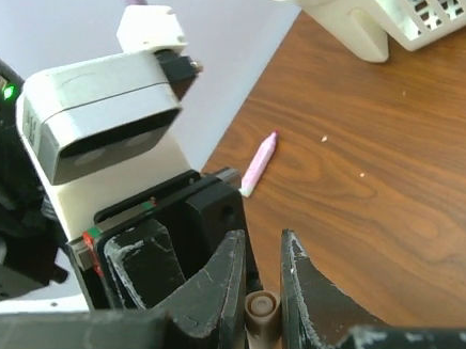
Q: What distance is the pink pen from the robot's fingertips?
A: 436 mm
